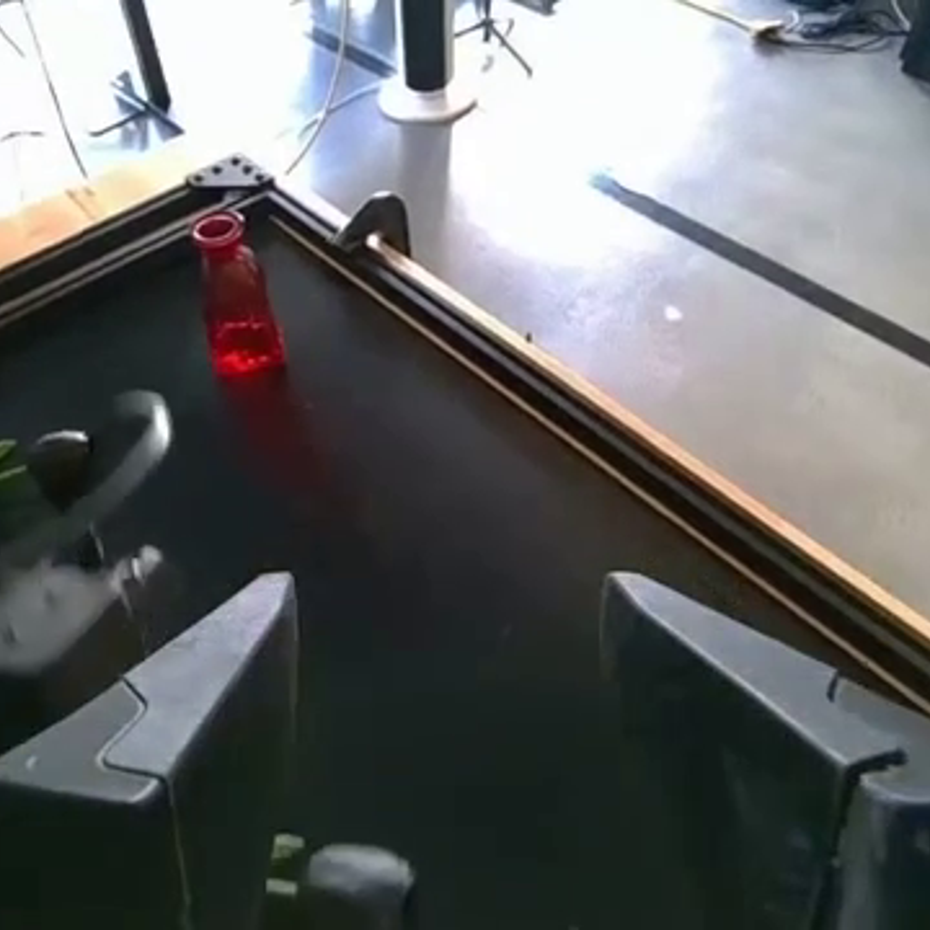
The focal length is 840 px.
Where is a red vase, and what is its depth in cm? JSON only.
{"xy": [244, 331], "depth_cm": 60.8}
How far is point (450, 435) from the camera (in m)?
0.58
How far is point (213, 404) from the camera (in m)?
0.61
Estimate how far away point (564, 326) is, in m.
1.93
